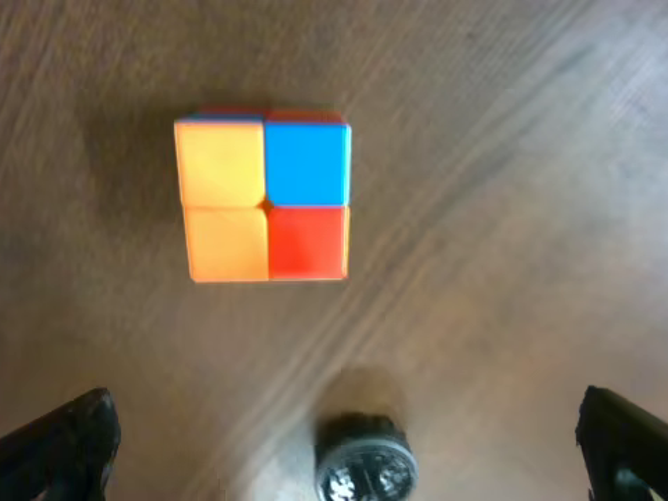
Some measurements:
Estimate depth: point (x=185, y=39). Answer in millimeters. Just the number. 162
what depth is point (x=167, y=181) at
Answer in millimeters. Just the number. 181
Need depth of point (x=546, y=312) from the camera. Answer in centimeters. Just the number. 22.2
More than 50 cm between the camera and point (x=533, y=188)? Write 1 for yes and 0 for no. 0
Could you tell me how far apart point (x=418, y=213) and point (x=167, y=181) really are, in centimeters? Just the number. 10.5
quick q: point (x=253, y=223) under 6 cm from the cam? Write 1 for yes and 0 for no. 0
